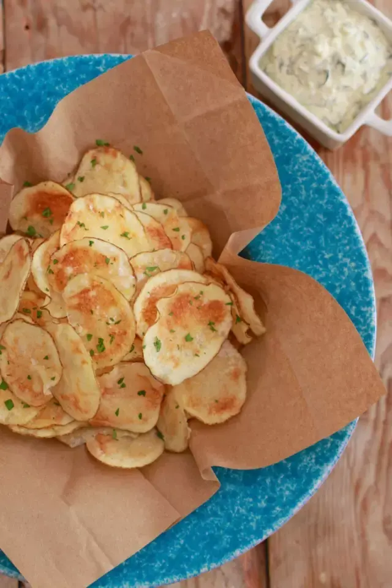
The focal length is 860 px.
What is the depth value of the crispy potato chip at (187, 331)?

0.44 m

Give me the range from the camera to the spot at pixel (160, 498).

0.43 m

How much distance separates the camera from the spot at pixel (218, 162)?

0.45 m

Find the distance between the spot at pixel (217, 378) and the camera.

0.44 m

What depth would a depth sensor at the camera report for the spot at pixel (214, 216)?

0.46 m

